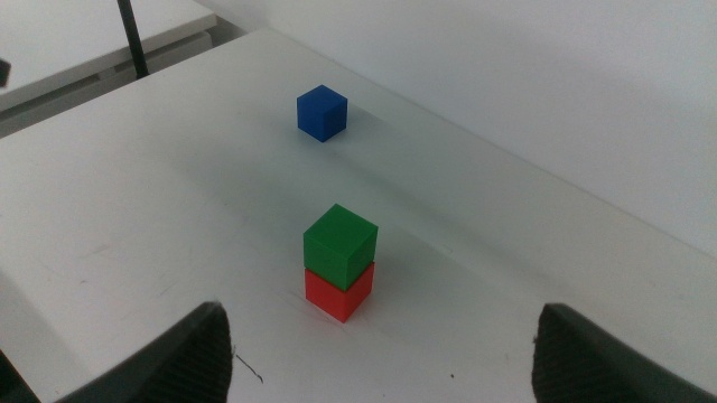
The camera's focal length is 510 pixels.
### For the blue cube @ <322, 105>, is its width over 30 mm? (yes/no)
yes

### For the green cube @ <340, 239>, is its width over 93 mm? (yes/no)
no

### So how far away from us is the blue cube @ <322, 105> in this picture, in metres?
0.685 m, roughly.

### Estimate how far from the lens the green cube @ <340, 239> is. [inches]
Its depth is about 18.0 in.

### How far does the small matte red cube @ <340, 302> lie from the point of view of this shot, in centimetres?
About 49.1 cm from the camera.

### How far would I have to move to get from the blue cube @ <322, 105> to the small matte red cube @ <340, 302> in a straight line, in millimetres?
Around 302 mm.

